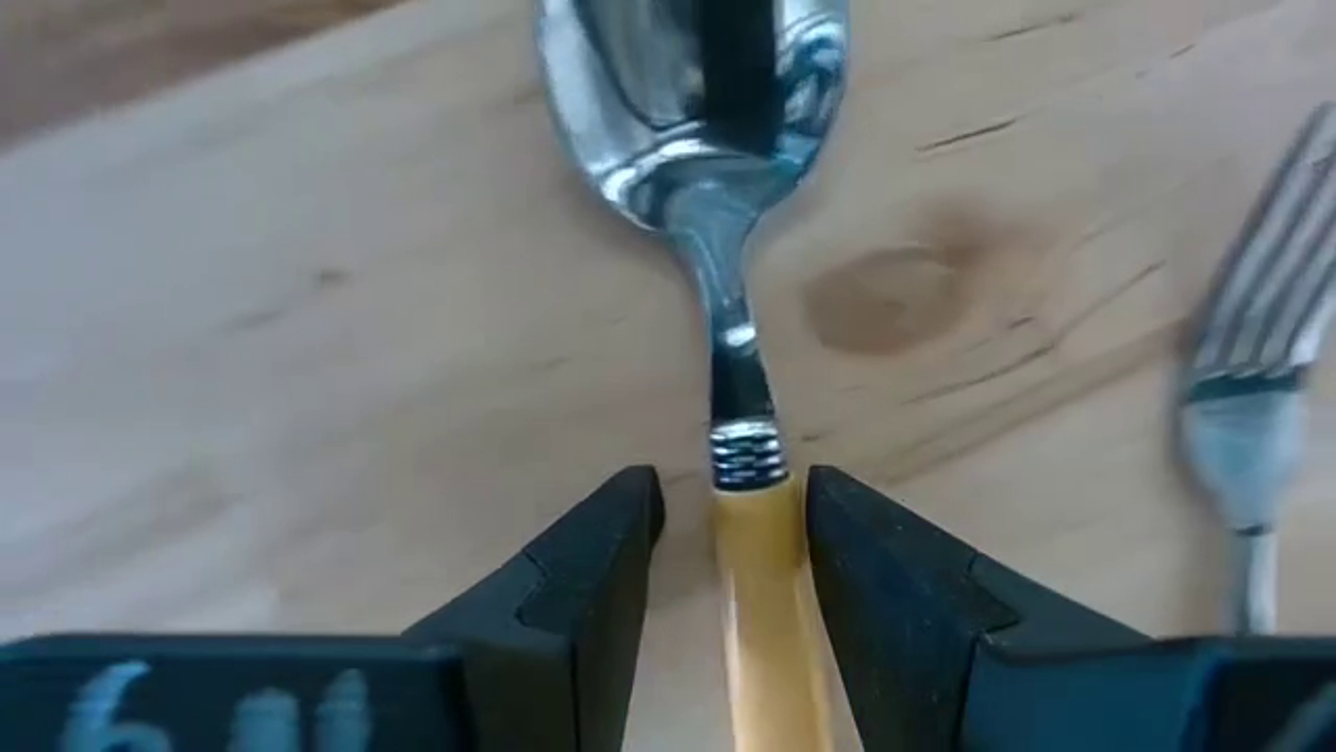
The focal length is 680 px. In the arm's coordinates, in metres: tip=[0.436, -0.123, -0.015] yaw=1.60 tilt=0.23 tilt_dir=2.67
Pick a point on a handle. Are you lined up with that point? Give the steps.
Handle: pixel (777, 688)
Going straight down, the gripper lands at: (735, 500)
Error right in the picture ≈ 0.004 m
Error up in the picture ≈ -0.026 m
Picture right, in the arm's axes = (cos(yaw), sin(yaw)) = (cos(1.60), sin(1.60)) = (-0.029, 1.000)
Picture up, in the arm's axes = (-sin(yaw), cos(yaw)) = (-1.000, -0.029)
Move = error right × picture right + error up × picture up = 0.004 × (-0.029, 1.000) + (-0.026) × (-1.000, -0.029) = (0.026, 0.005) m
New position = tip + move = (0.436, -0.123) + (0.026, 0.005) = (0.462, -0.118) m
Length of the move = √(0.026² + 0.005²) = 0.026 m
Lined up (within 0.02 m)? 0.026 ≥ 0.02, so no
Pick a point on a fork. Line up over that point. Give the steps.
Fork: pixel (1268, 303)
Going straight down, the gripper lands at: (735, 500)
Error right in the picture ≈ 0.085 m
Error up in the picture ≈ 0.031 m
Picture right, in the arm's axes = (cos(yaw), sin(yaw)) = (cos(1.60), sin(1.60)) = (-0.029, 1.000)
Picture up, in the arm's axes = (-sin(yaw), cos(yaw)) = (-1.000, -0.029)
Move = error right × picture right + error up × picture up = 0.085 × (-0.029, 1.000) + 0.031 × (-1.000, -0.029) = (-0.033, 0.084) m
New position = tip + move = (0.436, -0.123) + (-0.033, 0.084) = (0.403, -0.039) m
Length of the move = √((-0.033)² + 0.084²) = 0.090 m
Lined up already (within 0.02 m)? 0.090 ≥ 0.02, so no
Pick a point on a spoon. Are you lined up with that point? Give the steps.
Spoon: pixel (694, 82)
Going straight down, the gripper lands at: (735, 500)
Error right in the picture ≈ -0.008 m
Error up in the picture ≈ 0.062 m
Picture right, in the arm's axes = (cos(yaw), sin(yaw)) = (cos(1.60), sin(1.60)) = (-0.029, 1.000)
Picture up, in the arm's axes = (-sin(yaw), cos(yaw)) = (-1.000, -0.029)
Move = error right × picture right + error up × picture up = -0.008 × (-0.029, 1.000) + 0.062 × (-1.000, -0.029) = (-0.062, -0.010) m
New position = tip + move = (0.436, -0.123) + (-0.062, -0.010) = (0.374, -0.133) m
Length of the move = √((-0.062)² + (-0.010)²) = 0.063 m
Lined up (within 0.02 m)? 0.063 ≥ 0.02, so no
